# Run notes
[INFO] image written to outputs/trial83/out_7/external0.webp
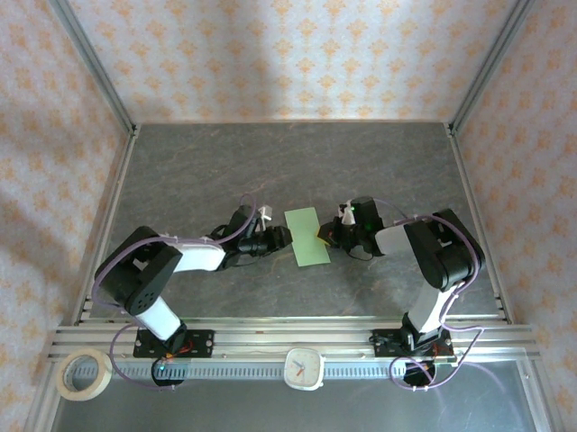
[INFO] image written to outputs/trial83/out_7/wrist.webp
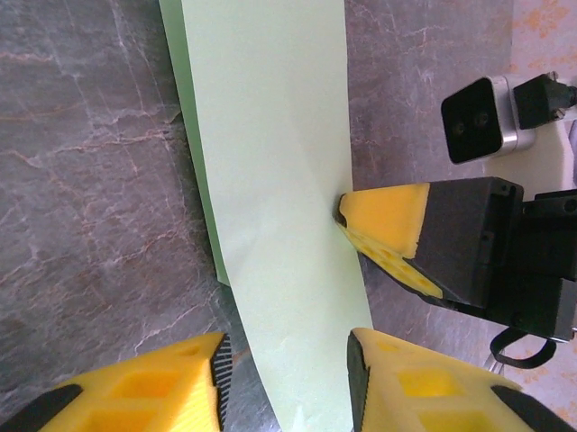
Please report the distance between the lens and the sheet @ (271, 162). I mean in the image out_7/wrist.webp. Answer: Approx. 13.7 cm.
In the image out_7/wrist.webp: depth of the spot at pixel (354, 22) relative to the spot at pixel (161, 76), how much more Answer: Approx. 7.9 cm.
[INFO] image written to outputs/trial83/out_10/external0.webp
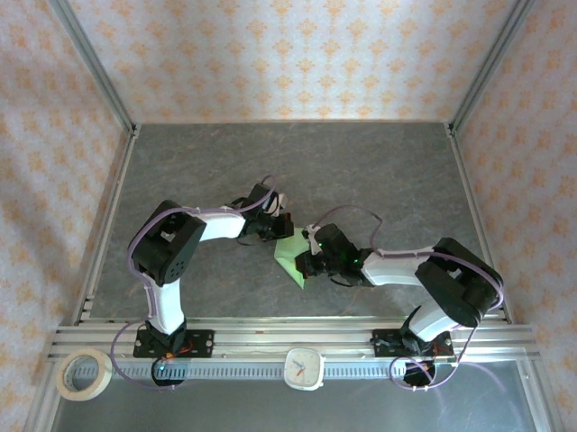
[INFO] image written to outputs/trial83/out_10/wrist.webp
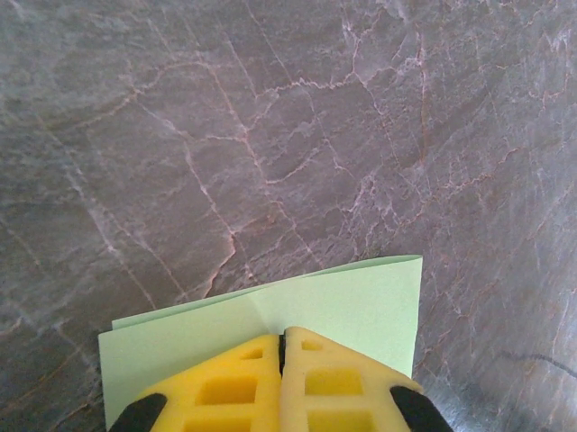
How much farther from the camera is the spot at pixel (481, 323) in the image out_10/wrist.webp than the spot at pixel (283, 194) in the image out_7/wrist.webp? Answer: 2.6 cm.
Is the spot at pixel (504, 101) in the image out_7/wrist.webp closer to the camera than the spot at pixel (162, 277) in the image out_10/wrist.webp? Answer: Nope.
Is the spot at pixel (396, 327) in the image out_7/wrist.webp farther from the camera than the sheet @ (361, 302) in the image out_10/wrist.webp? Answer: Yep.
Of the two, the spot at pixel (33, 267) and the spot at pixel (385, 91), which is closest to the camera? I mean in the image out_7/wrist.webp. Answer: The spot at pixel (33, 267).
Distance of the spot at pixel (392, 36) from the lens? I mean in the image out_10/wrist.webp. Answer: Approx. 10.7 cm.
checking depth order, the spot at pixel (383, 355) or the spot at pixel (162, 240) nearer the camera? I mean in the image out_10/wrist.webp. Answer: The spot at pixel (162, 240).
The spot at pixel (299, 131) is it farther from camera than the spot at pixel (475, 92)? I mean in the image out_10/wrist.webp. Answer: Nope.
